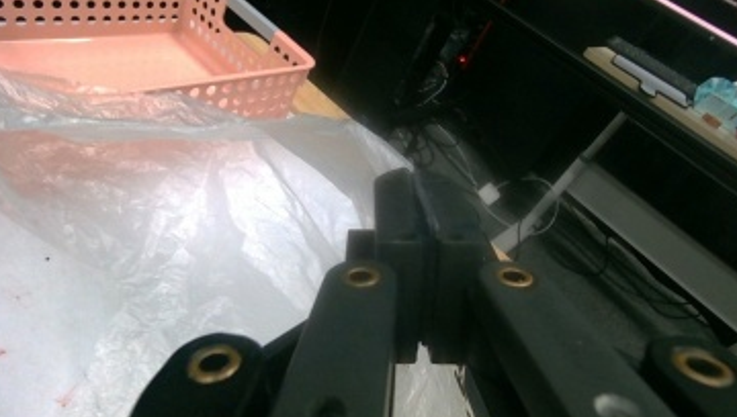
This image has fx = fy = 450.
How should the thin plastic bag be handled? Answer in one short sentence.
Pinch a loose fold and lift it gently so the thin film doesn't tear.
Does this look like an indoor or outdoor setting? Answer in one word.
Indoor
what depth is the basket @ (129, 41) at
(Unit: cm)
47.8 centimetres
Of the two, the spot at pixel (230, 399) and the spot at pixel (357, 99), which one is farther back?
the spot at pixel (357, 99)
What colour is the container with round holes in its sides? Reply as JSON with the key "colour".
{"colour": "pink"}
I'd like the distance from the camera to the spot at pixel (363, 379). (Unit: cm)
5.2 centimetres
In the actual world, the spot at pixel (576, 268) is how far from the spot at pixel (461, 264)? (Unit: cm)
181.3 centimetres
